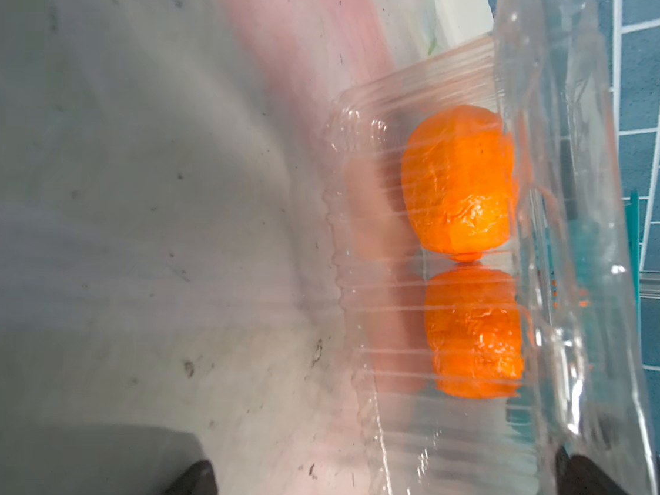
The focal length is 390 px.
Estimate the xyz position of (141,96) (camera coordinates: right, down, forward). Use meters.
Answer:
(-0.039, -0.030, 0.090)

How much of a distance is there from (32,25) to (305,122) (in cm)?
6.9

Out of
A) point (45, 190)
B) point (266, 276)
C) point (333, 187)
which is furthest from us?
point (333, 187)

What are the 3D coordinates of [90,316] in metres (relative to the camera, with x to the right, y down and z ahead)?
(-0.044, 0.012, 0.083)

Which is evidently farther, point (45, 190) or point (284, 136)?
point (284, 136)

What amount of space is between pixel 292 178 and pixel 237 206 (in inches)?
0.90

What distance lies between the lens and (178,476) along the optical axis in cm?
9.8

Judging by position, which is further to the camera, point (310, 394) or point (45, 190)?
point (310, 394)

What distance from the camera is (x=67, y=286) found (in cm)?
8.1

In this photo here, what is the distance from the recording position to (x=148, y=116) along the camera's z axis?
0.091 m

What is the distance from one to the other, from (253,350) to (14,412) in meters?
0.050

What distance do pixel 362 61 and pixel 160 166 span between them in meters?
0.095

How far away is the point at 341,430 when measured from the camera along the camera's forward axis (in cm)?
14.7

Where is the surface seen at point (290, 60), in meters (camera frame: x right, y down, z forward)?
(-0.011, -0.054, 0.124)

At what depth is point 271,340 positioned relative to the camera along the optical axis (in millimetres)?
119

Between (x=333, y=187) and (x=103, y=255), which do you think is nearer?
(x=103, y=255)

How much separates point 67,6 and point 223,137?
0.037 meters

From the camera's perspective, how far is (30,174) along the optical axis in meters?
0.077

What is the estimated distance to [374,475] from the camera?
16.2 centimetres

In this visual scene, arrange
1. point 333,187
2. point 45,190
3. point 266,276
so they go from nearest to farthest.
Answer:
point 45,190, point 266,276, point 333,187

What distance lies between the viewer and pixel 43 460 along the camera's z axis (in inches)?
3.06

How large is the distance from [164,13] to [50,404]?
0.253ft

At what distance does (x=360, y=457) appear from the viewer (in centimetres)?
15.7
